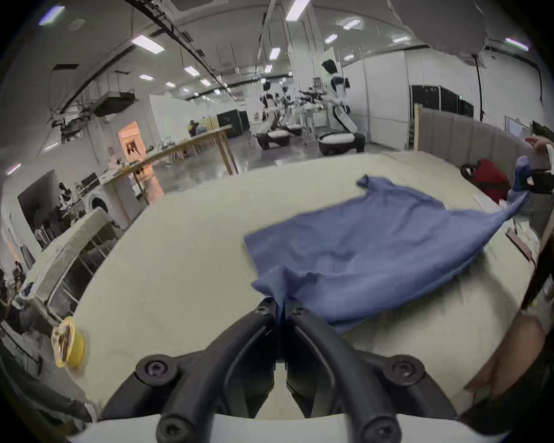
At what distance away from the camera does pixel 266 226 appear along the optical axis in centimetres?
50.5

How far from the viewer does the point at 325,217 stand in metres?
0.47

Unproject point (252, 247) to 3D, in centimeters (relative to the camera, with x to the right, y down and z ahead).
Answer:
(-6.2, 6.7, 43.1)

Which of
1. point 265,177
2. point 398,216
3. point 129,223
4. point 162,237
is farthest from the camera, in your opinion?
point 129,223

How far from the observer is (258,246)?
427 mm

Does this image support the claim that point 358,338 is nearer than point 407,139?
Yes

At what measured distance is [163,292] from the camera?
36.0cm

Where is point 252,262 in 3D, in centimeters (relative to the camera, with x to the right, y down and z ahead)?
(-5.8, 9.6, 39.7)

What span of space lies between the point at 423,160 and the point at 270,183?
3.171 feet

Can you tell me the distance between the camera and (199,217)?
0.65 metres

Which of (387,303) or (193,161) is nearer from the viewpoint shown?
(387,303)

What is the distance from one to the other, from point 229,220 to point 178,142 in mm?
1521

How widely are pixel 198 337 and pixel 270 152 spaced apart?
3601 millimetres

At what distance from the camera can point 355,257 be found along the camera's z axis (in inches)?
13.07

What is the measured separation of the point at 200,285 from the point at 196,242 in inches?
7.26

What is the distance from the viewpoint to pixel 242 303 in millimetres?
310

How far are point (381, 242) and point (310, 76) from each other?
6003 millimetres

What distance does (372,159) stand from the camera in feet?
2.91

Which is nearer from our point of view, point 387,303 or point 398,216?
point 387,303

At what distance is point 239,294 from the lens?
1.077ft

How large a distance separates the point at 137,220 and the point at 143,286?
63.9cm

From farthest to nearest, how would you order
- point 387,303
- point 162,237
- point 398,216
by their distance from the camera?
point 162,237 > point 398,216 > point 387,303

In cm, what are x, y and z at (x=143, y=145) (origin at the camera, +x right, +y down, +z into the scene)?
(-526.8, -303.1, 502.2)
